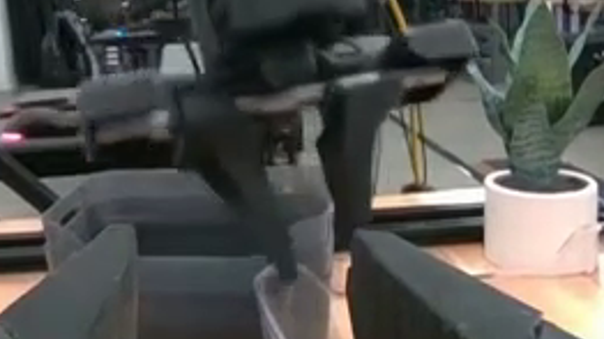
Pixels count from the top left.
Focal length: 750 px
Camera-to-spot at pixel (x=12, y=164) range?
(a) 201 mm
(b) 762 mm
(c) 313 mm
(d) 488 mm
b
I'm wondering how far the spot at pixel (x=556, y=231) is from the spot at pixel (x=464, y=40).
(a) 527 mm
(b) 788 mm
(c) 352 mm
c
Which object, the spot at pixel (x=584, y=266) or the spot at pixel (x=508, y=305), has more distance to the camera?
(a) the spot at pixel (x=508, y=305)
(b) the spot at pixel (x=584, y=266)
b
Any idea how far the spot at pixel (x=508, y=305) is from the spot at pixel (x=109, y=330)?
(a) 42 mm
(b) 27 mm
a
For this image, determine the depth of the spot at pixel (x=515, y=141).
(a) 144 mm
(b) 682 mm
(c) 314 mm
b
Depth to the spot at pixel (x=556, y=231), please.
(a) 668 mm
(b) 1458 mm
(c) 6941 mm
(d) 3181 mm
a
